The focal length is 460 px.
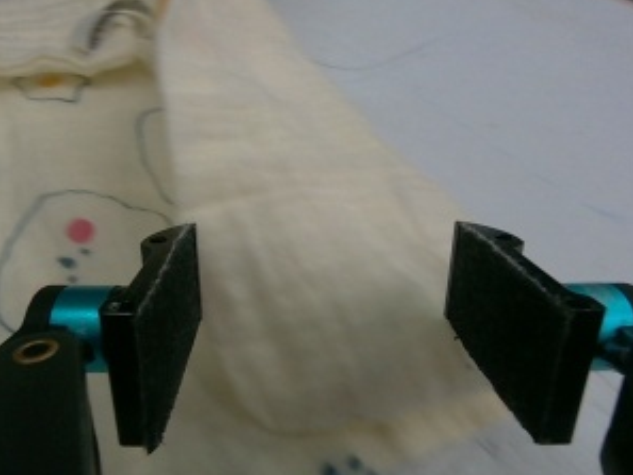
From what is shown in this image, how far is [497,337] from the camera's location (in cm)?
8.9

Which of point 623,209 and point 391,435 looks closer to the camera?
point 391,435

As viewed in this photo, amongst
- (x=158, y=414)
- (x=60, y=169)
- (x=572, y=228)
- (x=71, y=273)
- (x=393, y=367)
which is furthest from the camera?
(x=572, y=228)

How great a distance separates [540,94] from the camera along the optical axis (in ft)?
0.77

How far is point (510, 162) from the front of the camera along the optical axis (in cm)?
19.7

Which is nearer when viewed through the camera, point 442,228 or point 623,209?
point 442,228

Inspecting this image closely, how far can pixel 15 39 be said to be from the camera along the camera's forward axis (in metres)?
0.19

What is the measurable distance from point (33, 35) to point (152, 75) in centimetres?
5.8

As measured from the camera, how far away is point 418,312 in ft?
0.42

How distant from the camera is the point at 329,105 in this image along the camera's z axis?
20.4 centimetres

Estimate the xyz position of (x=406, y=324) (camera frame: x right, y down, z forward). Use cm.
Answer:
(2.3, 2.3, 12.3)

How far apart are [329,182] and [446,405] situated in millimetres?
87

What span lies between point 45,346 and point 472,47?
0.25 metres

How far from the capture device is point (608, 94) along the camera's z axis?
0.24 m

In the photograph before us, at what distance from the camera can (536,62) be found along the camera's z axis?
9.97 inches

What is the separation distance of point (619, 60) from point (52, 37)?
29.1cm

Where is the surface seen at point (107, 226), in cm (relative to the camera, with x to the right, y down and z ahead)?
(-6.7, -0.3, 14.3)

